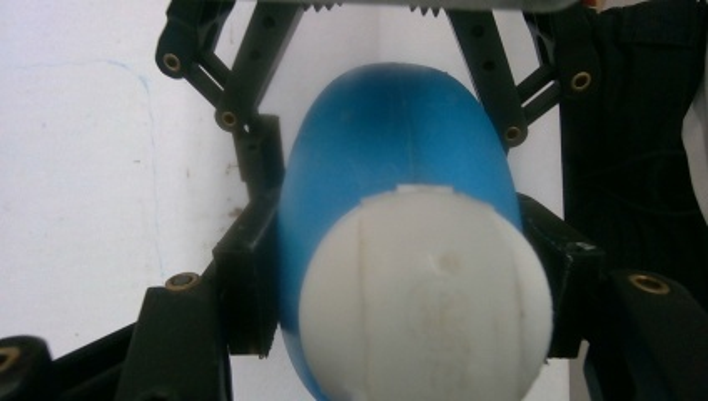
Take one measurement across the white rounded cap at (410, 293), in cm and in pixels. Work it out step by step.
Real span ≈ 4.1 cm
Endpoints: (303, 293), (548, 293)
Apparent span = 548 - 303 = 245 px
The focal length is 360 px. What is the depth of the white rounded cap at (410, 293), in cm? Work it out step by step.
Distance from the camera = focal length × real span / apparent span = 360 × 4.1 / 245 = 6.0 cm
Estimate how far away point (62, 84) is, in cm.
26.4
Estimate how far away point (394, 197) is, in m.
0.064
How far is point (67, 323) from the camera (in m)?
0.266
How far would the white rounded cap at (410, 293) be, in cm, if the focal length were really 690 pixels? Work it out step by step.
Distance from the camera = focal length × real span / apparent span = 690 × 4.1 / 245 = 11.5 cm
